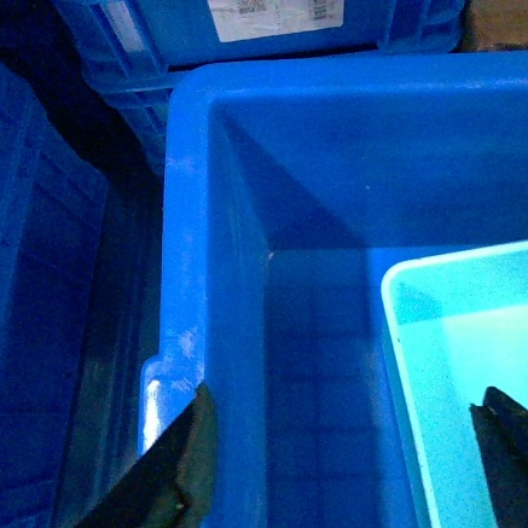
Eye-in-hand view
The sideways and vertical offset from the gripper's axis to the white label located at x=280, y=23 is 23 mm left and 64 mm up.
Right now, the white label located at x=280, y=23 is 322 mm from the gripper tips.
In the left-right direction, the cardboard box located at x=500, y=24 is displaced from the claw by 147 mm right.
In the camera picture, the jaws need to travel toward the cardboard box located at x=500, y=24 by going up.
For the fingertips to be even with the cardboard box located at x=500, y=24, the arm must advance 365 mm.
